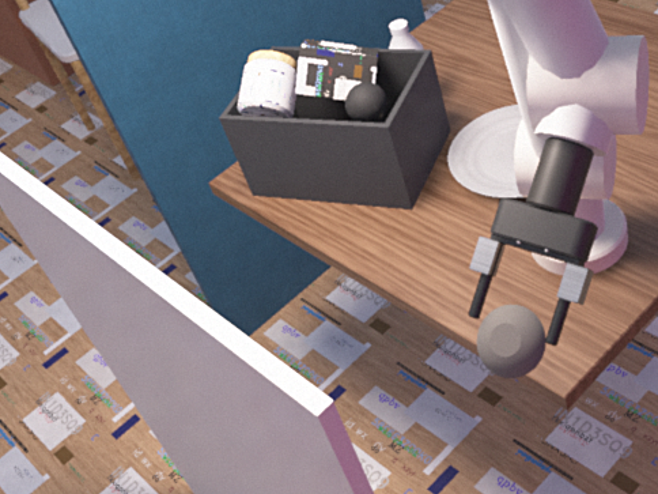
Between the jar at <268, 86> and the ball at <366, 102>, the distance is 0.16 m.
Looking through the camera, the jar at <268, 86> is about 1.55 m away.
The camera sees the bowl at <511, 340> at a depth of 1.06 m.
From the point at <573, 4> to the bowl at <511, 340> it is 0.37 m.
